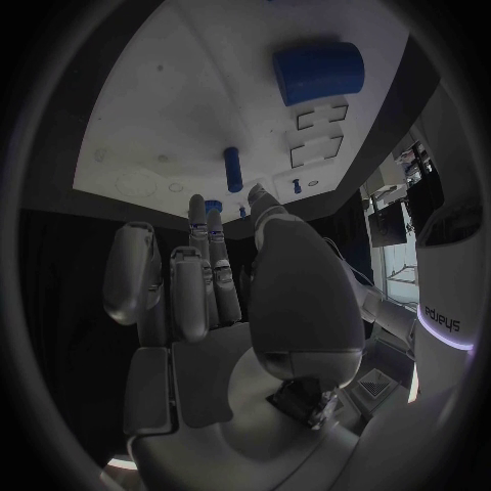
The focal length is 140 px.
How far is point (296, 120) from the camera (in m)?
0.107
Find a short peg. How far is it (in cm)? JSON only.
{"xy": [232, 169], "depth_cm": 13.1}
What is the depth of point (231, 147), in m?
0.131
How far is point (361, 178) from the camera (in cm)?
27.1
